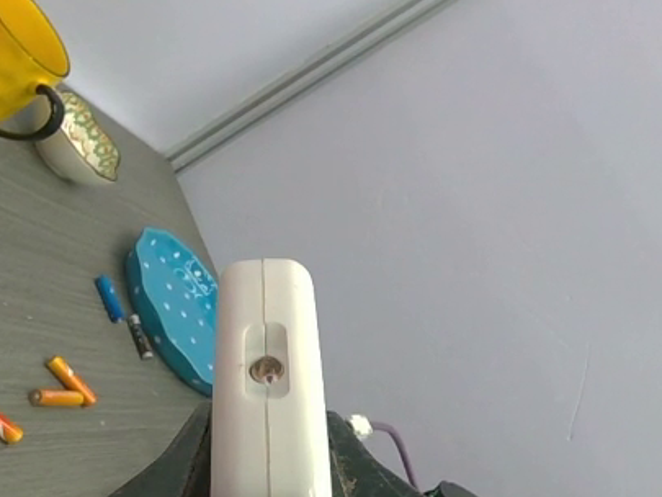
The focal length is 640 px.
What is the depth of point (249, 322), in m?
0.11
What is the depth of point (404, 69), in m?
0.86
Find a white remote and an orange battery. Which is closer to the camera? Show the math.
White remote: pixel (272, 470), depth ~ 9.2 cm
Orange battery: pixel (58, 363), depth ~ 43.9 cm
Comparison: 9.2 < 43.9
Answer: white remote
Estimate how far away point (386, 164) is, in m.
0.85
